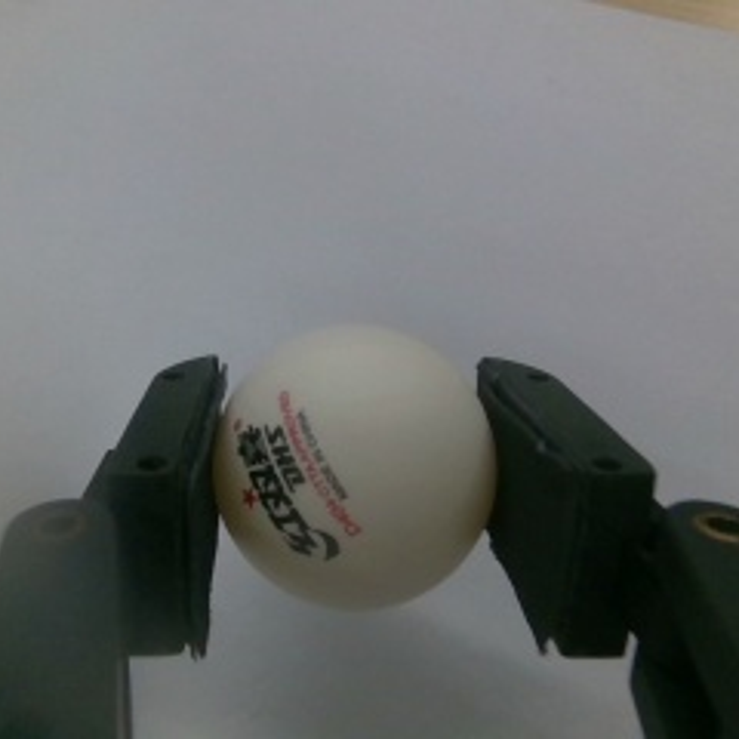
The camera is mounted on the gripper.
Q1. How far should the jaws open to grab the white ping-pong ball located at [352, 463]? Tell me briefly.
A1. The white ping-pong ball located at [352, 463]: about 3.3 centimetres.

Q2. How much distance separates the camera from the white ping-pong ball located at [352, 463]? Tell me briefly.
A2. Estimated at 7.3 centimetres.

